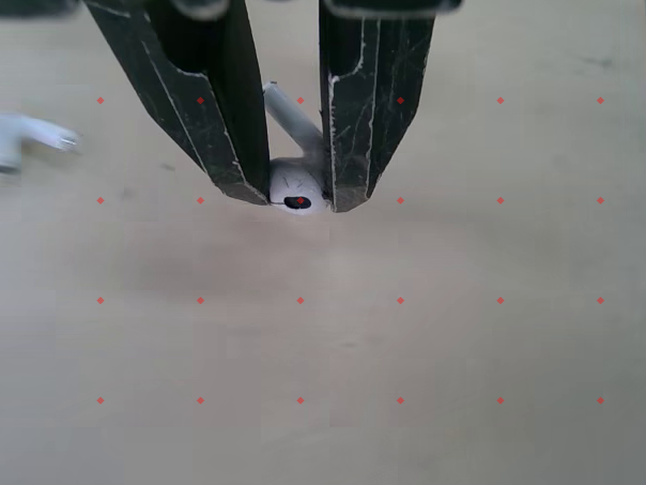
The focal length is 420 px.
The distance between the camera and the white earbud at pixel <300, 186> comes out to 0.09 m.
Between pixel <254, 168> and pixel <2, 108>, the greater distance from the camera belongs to pixel <2, 108>.
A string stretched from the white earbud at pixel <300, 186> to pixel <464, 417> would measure 0.07 m.
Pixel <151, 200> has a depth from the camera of 0.11 m.
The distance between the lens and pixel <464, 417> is 0.10 m.
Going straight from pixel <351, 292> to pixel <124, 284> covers 0.06 m.
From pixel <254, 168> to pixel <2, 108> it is 0.09 m.
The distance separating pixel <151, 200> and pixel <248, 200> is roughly 0.04 m.
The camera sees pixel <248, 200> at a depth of 0.09 m.
